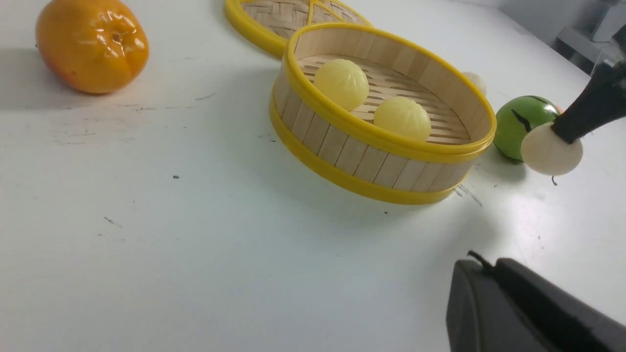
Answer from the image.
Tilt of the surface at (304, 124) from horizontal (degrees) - 84°
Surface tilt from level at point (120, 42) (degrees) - 50°
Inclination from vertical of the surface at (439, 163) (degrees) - 1°
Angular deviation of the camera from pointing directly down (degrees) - 53°
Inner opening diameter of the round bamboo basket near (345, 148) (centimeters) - 20.8 centimeters
